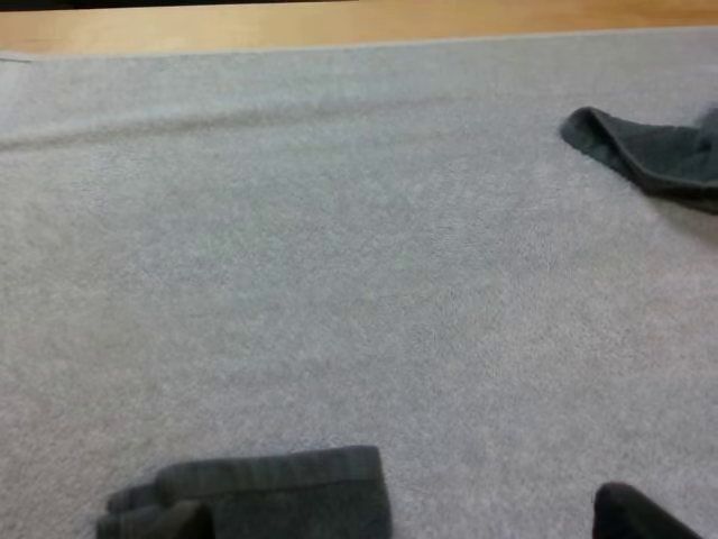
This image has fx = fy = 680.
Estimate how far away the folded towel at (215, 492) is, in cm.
30.6
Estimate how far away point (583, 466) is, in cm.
33.6
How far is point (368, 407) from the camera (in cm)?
33.8
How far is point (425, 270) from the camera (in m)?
0.371
